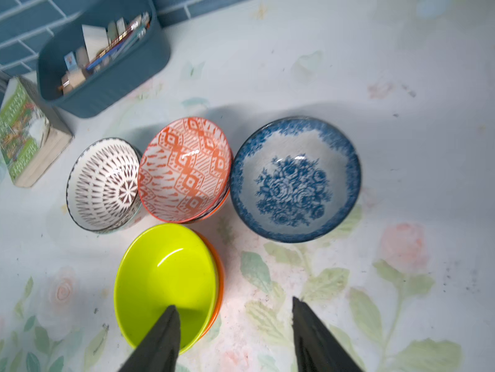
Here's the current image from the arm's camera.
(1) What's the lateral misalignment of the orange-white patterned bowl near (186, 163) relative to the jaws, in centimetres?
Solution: left by 6.5 cm
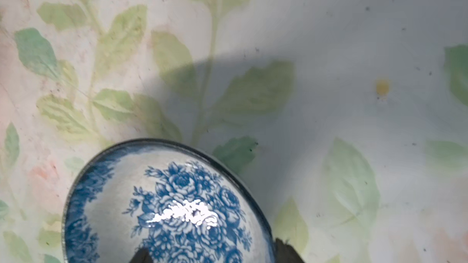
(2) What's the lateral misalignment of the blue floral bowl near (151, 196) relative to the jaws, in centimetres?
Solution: left by 3.9 cm
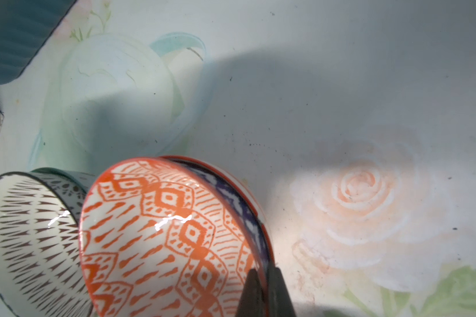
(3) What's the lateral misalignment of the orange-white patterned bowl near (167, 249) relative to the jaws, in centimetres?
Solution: left by 6.2 cm
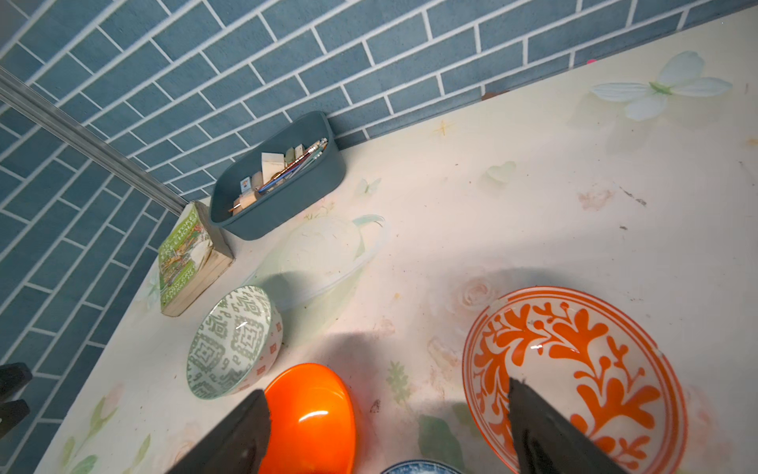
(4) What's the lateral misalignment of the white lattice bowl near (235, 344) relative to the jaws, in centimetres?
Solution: left by 18.6 cm
